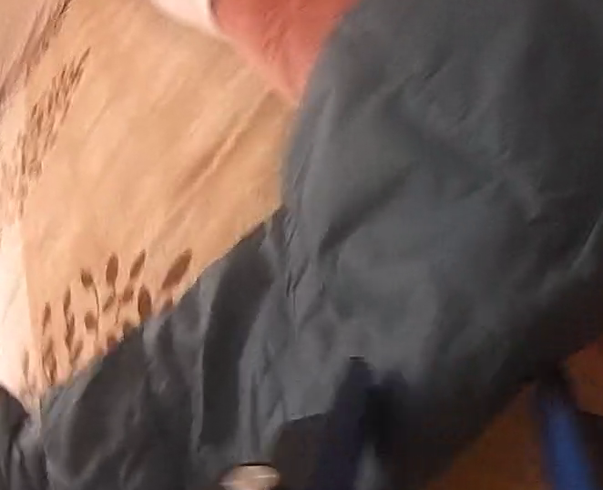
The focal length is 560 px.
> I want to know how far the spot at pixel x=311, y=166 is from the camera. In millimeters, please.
about 178mm
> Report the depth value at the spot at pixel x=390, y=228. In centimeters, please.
about 14.3cm
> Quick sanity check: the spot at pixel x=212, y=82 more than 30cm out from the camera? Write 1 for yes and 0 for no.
1
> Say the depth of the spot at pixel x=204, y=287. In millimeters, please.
about 252mm
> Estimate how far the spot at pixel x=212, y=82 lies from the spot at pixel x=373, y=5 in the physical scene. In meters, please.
about 0.305m
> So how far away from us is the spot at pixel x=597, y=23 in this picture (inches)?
about 4.4in
